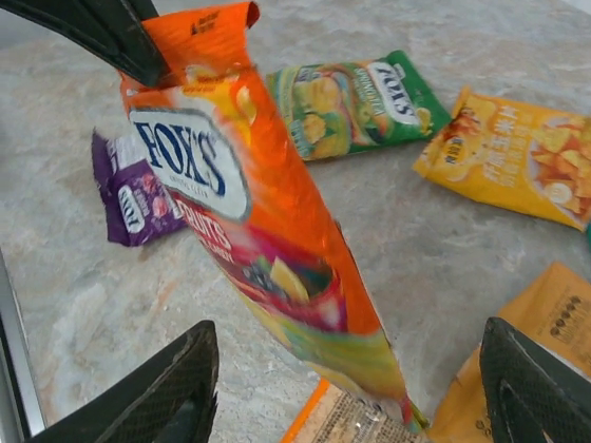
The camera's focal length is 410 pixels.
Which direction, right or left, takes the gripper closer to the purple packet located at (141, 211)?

left

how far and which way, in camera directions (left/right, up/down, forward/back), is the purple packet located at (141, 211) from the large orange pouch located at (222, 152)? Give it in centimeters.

13.6 to the left, then 2.8 down, then 23.4 forward

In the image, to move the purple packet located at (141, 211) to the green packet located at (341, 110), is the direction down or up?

up

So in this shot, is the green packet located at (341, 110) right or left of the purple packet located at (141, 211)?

right

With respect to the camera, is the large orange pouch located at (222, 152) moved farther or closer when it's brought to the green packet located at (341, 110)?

farther

